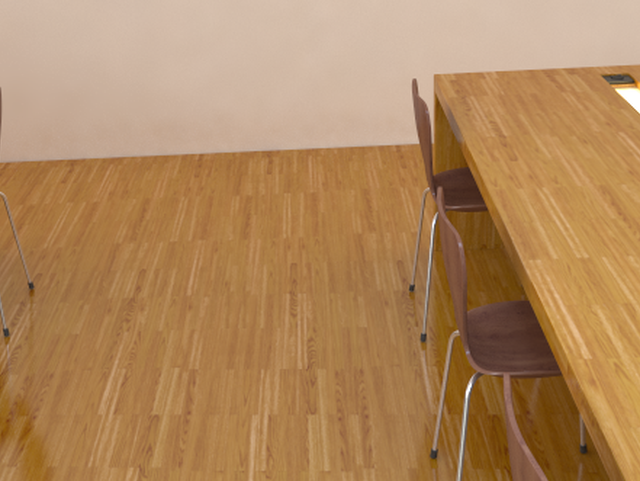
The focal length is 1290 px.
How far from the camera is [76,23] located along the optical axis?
5.71 meters

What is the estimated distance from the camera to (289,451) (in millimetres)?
3161

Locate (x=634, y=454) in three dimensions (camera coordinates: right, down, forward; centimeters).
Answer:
(45, 31, 186)

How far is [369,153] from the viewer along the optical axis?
578 centimetres

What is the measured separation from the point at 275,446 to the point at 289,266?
1.32 m

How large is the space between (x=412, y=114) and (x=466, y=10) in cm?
50

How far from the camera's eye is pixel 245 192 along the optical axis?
5.28 metres

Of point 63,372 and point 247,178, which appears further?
point 247,178

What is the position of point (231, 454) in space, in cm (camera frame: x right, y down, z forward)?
(-22, 53, 316)

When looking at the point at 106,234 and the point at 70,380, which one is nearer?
the point at 70,380

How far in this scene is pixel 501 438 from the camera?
319 cm

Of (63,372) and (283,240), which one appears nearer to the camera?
(63,372)

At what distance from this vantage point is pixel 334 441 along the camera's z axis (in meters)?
3.21

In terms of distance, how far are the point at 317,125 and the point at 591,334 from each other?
3.70 m

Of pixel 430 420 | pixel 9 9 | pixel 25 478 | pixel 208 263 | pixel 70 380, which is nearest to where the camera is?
pixel 25 478

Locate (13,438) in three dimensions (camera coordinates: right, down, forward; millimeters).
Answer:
(-794, 510, 3277)

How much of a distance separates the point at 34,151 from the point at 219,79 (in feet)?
3.01

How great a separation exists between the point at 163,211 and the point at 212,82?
3.07 ft

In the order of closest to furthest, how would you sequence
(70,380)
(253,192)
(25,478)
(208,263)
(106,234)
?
(25,478), (70,380), (208,263), (106,234), (253,192)

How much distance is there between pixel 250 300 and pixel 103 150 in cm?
199

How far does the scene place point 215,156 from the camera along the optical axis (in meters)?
5.84

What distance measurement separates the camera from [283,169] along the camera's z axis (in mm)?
5592

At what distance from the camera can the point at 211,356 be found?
373 centimetres
